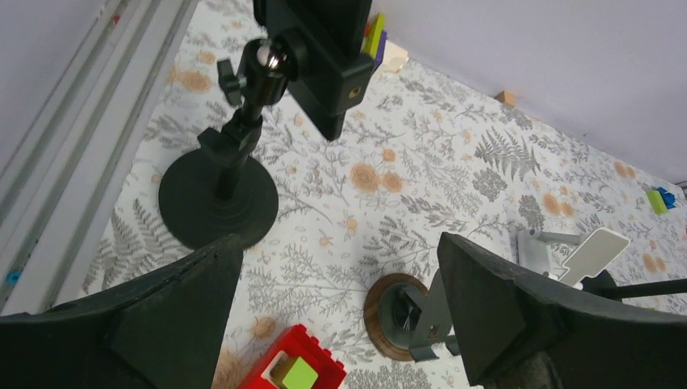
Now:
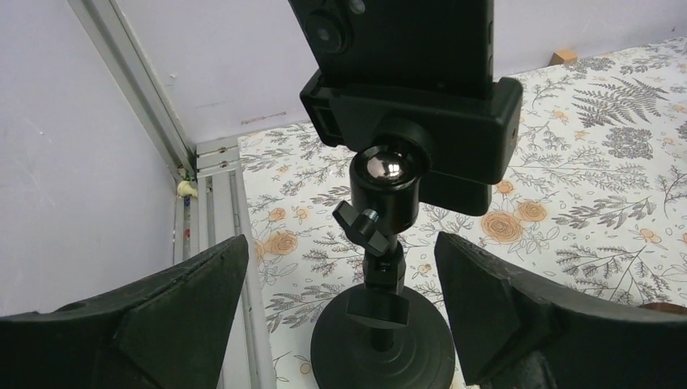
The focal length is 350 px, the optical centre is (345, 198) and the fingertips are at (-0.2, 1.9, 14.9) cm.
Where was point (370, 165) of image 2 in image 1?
[260, 50]
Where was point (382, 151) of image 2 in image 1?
[274, 46]
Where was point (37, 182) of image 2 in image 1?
out of view
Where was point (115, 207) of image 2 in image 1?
out of view
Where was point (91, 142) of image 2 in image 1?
out of view
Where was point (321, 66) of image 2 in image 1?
out of view
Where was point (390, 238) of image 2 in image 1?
[254, 109]
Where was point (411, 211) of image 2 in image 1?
[270, 99]
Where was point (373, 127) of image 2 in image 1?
[281, 29]
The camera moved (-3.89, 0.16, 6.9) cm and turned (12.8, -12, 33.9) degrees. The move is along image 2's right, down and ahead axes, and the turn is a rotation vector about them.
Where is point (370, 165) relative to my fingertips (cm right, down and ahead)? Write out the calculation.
Same point in image 1: (260, 50)
Lens distortion: small
With the camera's turn undone = (260, 50) rotated by (-12.8, 12, -33.9) degrees = (294, 180)
Shift in x = 294 − 370 = -76 px
Pixels from centre = 294 − 345 = -51 px
Depth = (focal length × move right − pixels from centre × move ahead) / shift = (350 × (-3.89) − (-51) × 6.9) / (-76) = (-1361.5 − (-351.9)) / (-76) = -1009.6 / (-76) = 13.3 cm
Right of the camera = (x − centre x) × depth / focal length = (370 − 345) × 13.3 / 350 = 0.9 cm
Down from the camera = (y − centre y) × depth / focal length = (165 − 198) × 13.3 / 350 = -1.3 cm
From the fingertips = (right, down, depth) − fingertips = (0.9, -1.3, 13.3) − (-0.2, 1.9, 14.9) = (1.1, -3.2, -1.6) cm
Would the fingertips close on that exact spot? no
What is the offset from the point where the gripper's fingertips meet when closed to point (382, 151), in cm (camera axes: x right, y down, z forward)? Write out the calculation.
Same point in image 1: (274, 46)
Lens distortion: small
With the camera's turn undone = (274, 46) rotated by (-12.8, 12, -33.9) degrees = (302, 170)
Shift in x = 302 − 382 = -80 px
Pixels from centre = 302 − 345 = -43 px
Depth = (focal length × move right − pixels from centre × move ahead) / shift = (350 × (-3.89) − (-43) × 6.9) / (-80) = (-1361.5 − (-296.7)) / (-80) = -1064.8 / (-80) = 13.3 cm
Right of the camera = (x − centre x) × depth / focal length = (382 − 345) × 13.3 / 350 = 1.4 cm
Down from the camera = (y − centre y) × depth / focal length = (151 − 198) × 13.3 / 350 = -1.8 cm
From the fingertips = (right, down, depth) − fingertips = (1.4, -1.8, 13.3) − (-0.2, 1.9, 14.9) = (1.6, -3.7, -1.6) cm
Would the fingertips close on that exact spot? no
